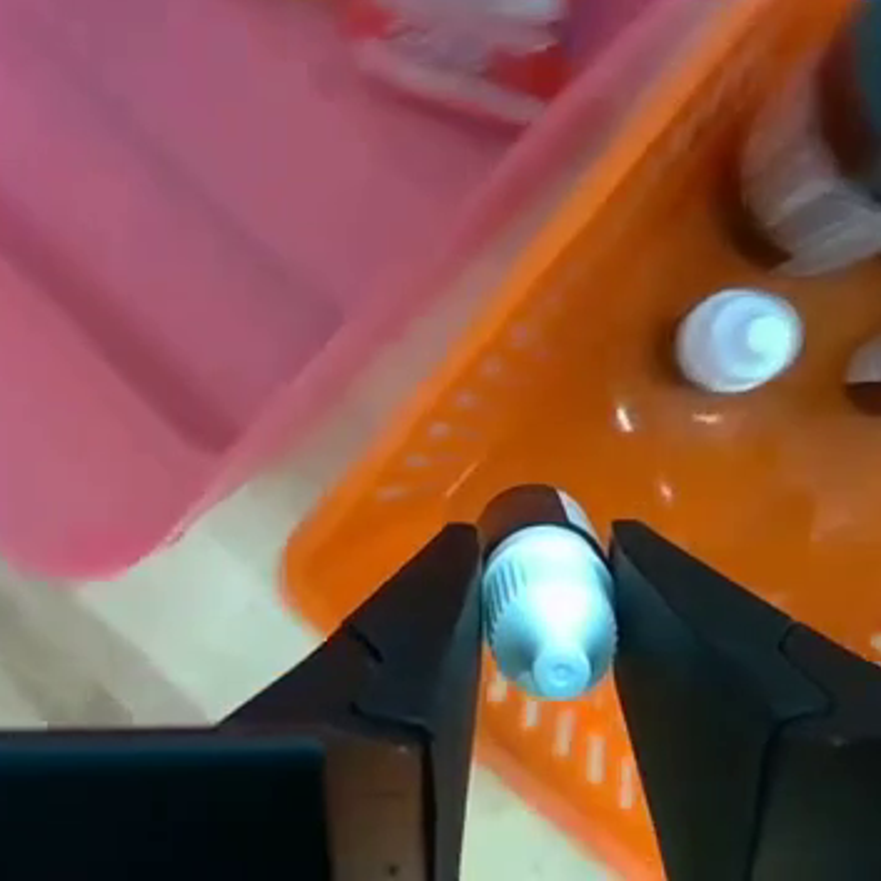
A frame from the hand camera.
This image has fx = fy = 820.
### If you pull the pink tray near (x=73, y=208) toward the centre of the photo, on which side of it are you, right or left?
Right.

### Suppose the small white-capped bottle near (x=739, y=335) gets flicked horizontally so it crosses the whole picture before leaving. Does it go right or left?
Left.

